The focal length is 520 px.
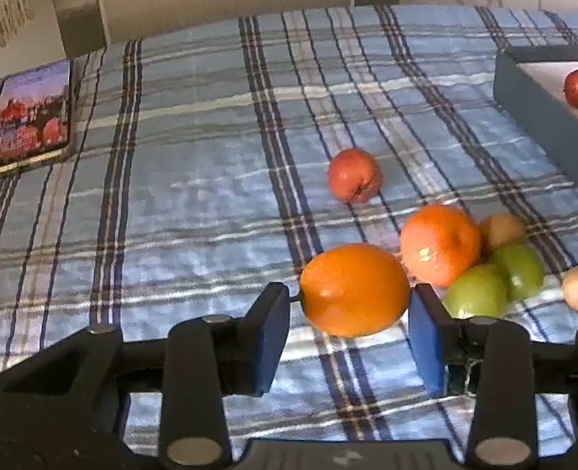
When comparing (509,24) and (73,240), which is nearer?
(73,240)

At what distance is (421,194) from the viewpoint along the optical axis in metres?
0.297

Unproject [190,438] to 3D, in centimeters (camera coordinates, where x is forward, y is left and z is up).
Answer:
(6.9, 1.4, -2.9)

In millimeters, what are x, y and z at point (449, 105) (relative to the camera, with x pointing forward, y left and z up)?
(364, -118, 95)

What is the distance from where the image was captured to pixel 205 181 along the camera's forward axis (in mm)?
318

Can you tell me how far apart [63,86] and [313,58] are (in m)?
0.220

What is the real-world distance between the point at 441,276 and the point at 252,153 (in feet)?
0.517

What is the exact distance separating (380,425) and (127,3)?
508 millimetres

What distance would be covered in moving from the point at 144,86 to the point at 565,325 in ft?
1.169

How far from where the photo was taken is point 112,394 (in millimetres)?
84

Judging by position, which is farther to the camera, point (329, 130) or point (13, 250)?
point (329, 130)

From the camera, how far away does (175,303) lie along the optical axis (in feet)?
0.823

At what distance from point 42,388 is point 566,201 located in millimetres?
292

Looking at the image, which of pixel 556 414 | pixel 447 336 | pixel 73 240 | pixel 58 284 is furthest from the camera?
pixel 73 240

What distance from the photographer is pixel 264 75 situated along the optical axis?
407 millimetres

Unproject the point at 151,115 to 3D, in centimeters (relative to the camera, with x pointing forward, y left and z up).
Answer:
(38.1, 10.6, 8.8)

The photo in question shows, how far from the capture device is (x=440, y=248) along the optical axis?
0.755 feet

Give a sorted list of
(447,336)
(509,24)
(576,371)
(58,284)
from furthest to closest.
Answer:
1. (509,24)
2. (58,284)
3. (447,336)
4. (576,371)

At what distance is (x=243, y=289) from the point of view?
0.839ft

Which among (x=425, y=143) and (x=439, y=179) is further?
(x=425, y=143)

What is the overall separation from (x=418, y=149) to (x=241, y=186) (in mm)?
116

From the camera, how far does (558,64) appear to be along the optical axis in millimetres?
359

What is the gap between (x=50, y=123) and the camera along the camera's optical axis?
372mm
